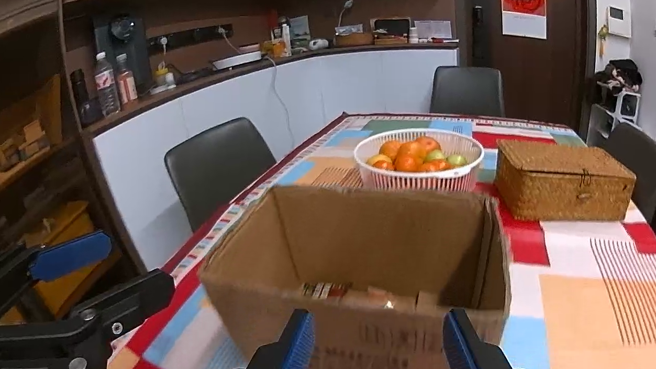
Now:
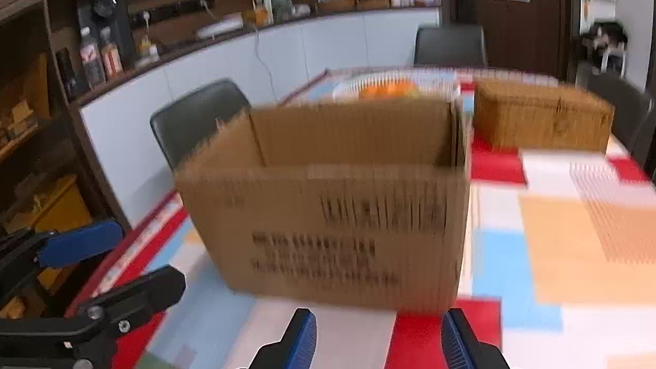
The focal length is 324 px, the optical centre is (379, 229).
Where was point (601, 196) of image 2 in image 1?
[621, 274]
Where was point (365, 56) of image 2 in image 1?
[381, 94]
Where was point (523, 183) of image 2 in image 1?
[545, 263]
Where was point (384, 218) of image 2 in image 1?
[421, 345]
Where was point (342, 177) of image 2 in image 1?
[383, 312]
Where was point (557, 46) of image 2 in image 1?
[571, 86]
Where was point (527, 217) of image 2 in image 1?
[548, 300]
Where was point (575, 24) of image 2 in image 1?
[590, 64]
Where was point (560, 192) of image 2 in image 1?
[581, 271]
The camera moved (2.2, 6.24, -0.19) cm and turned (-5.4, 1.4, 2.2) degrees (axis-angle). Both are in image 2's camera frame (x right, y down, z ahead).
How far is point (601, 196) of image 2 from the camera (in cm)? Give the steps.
Match in image 1: (621, 274)
Lens distortion: too large to triangulate
Depth by eye ≈ 39.7 cm
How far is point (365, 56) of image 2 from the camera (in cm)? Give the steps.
Match in image 1: (381, 94)
Lens distortion: too large to triangulate
Depth by eye ≈ 183.8 cm
